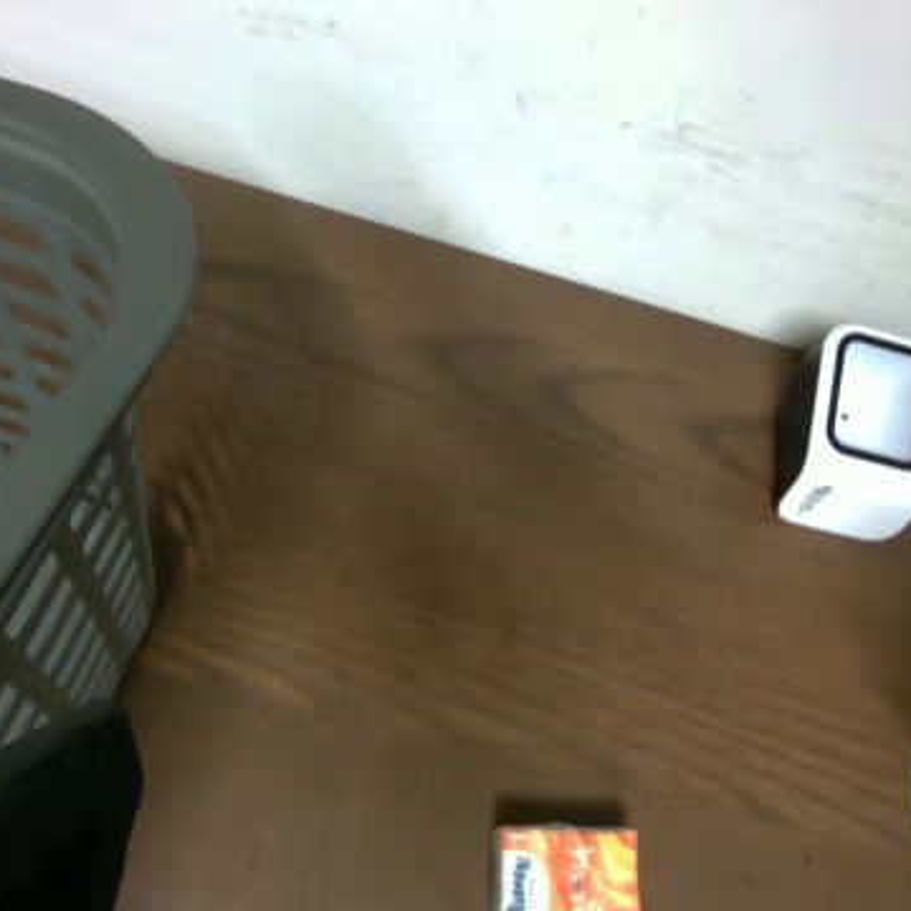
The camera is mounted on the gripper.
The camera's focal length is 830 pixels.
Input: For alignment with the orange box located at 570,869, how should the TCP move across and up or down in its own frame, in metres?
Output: right: 0.024 m and down: 0.288 m
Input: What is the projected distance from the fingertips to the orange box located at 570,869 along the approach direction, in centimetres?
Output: 20.2 cm
